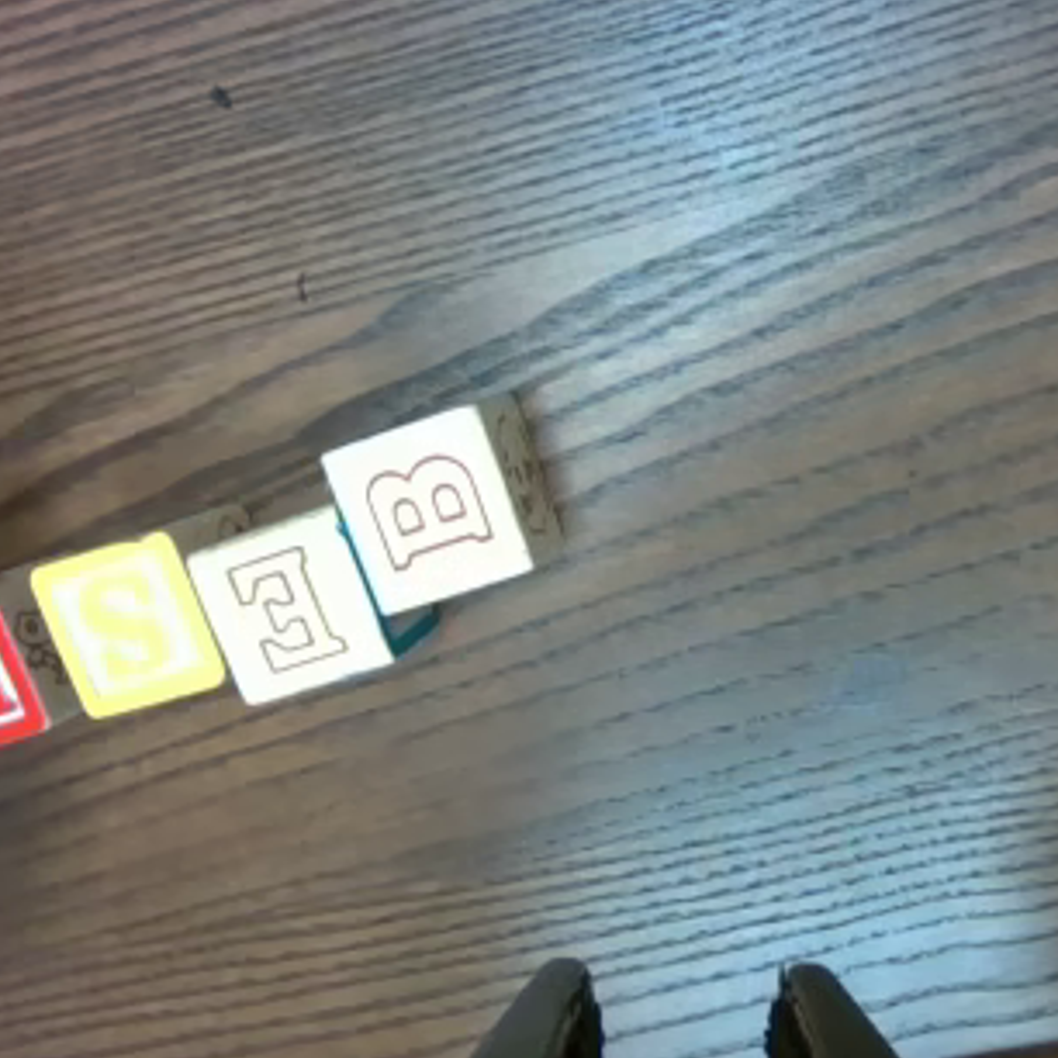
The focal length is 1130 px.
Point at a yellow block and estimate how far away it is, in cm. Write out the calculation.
Position in the image: (115, 596)
Edge pixels: (97, 550), (159, 705)
Span in pixels = sqrt((159 - 97)^2 + (705 - 550)^2) = 167 px
Physical span ≈ 3.0 cm
Distance = focal length * physical span / span in pixels = 1130 * 3.0 / 167 = 20.3 cm
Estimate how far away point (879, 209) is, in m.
0.202
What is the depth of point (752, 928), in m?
0.240
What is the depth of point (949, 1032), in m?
0.242
